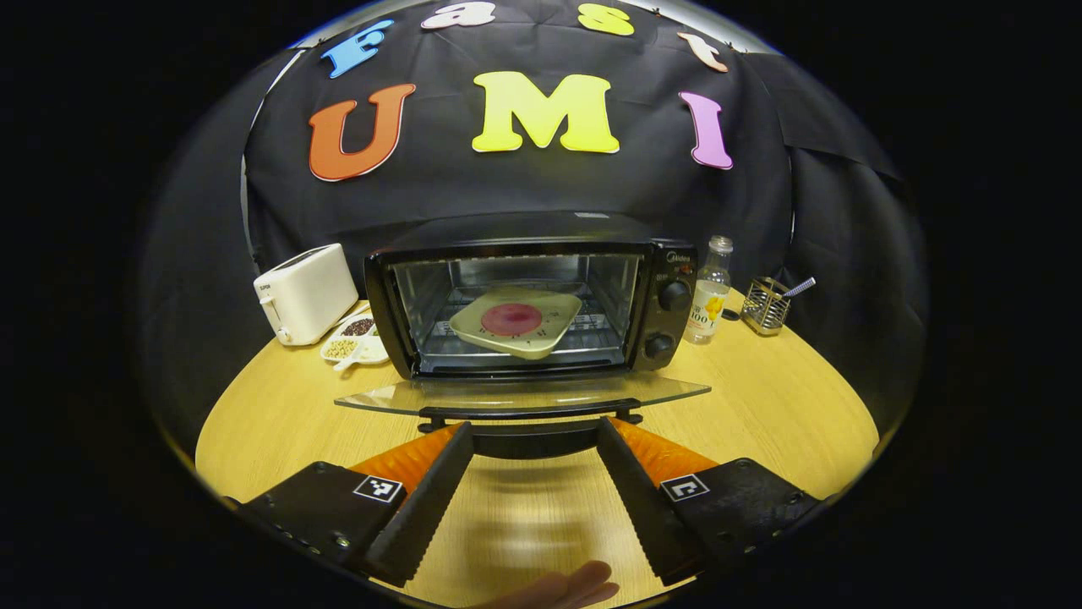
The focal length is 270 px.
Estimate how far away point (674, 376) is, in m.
0.320
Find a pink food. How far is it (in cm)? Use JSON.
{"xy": [509, 320], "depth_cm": 33.4}
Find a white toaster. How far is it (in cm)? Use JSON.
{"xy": [306, 290], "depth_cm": 34.2}
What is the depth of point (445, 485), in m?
0.090
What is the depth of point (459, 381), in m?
0.300
